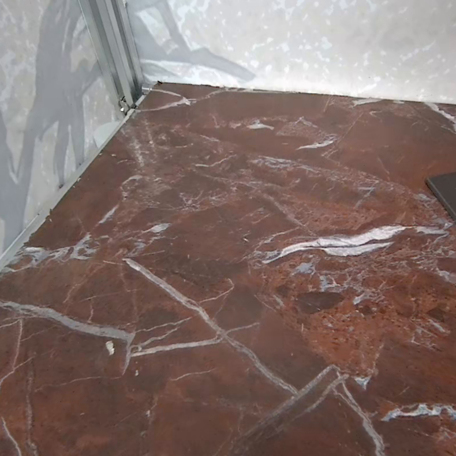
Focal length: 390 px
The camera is 18.7 cm above the tabletop.
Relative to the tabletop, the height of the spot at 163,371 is 0.0 cm.
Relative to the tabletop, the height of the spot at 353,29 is 4.2 cm.
